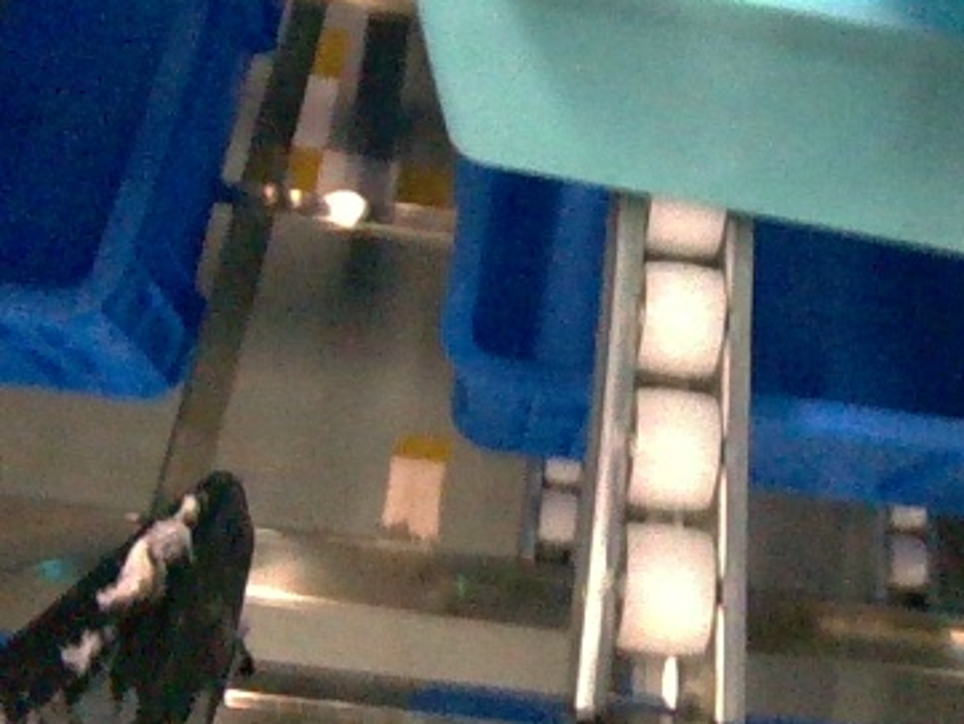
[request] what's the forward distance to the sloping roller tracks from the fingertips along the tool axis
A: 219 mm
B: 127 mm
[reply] B: 127 mm
